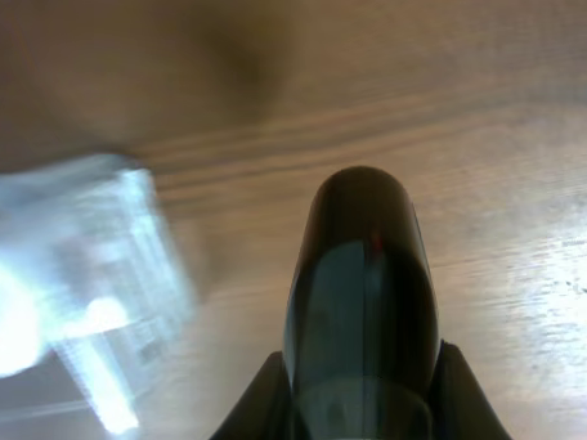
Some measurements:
depth of the spot at x=325, y=324:
7.9 centimeters
depth of the spot at x=205, y=58:
21.9 centimeters
depth of the spot at x=158, y=52:
22.2 centimeters
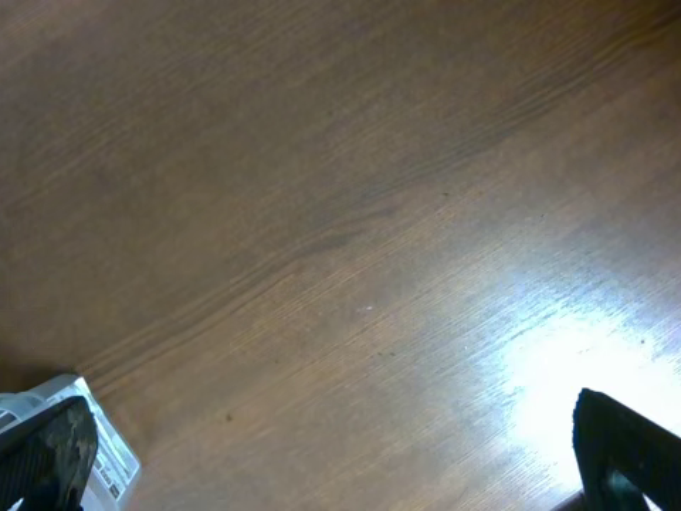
depth of the spot at x=185, y=312:
38.7 centimeters
depth of the spot at x=412, y=479:
41.4 centimeters
depth of the spot at x=674, y=186:
42.6 centimeters
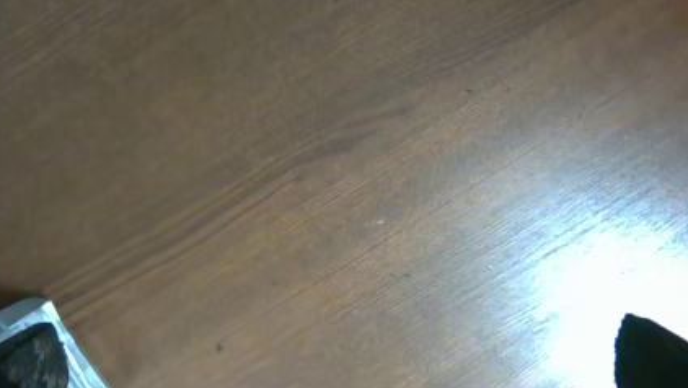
depth of the spot at x=385, y=157:
40.1 centimeters
depth of the spot at x=173, y=251:
39.3 centimeters
depth of the spot at x=587, y=224:
42.1 centimeters
